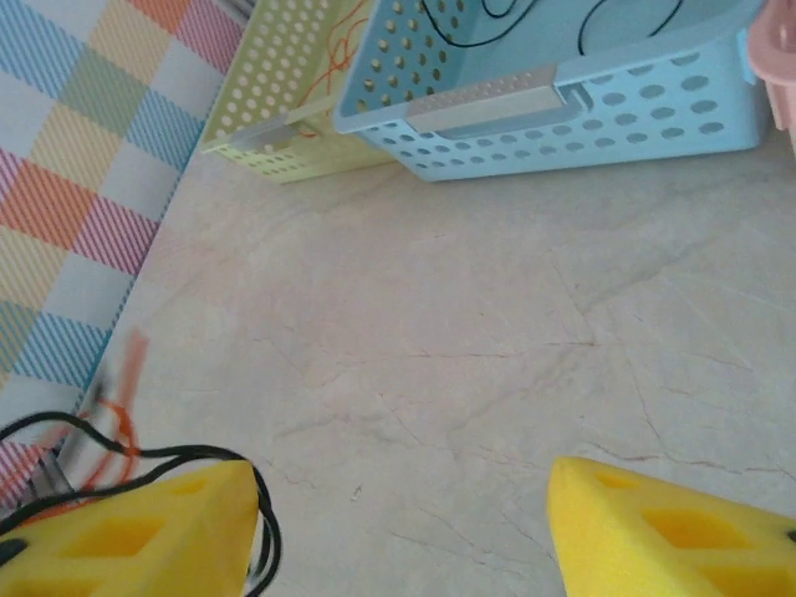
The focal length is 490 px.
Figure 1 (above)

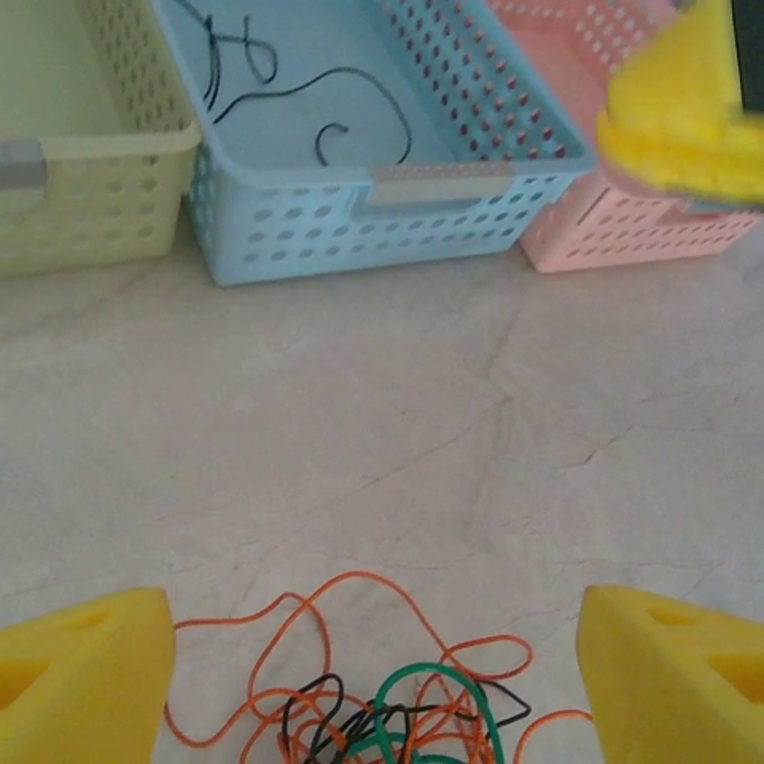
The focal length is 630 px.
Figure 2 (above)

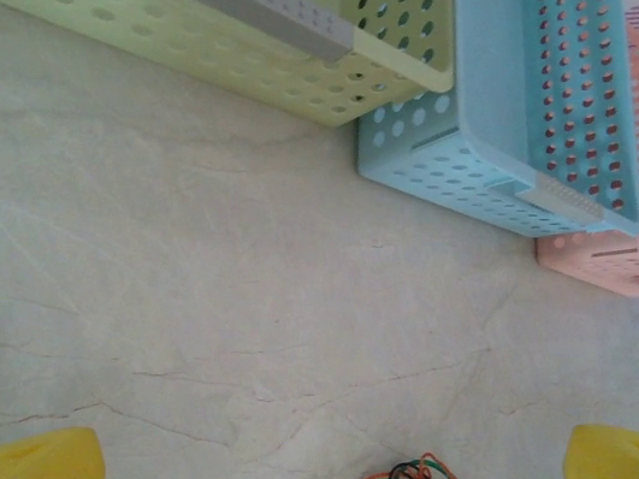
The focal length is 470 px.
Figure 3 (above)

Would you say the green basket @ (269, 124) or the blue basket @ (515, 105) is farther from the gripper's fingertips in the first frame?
the green basket
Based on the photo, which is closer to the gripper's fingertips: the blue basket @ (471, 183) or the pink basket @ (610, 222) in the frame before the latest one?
the blue basket
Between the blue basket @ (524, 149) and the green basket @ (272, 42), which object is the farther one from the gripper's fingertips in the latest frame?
the blue basket
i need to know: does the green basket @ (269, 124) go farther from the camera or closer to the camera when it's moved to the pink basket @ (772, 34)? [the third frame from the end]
closer
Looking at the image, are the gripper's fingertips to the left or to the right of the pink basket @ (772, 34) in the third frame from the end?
left
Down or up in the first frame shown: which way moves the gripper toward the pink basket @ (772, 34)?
up
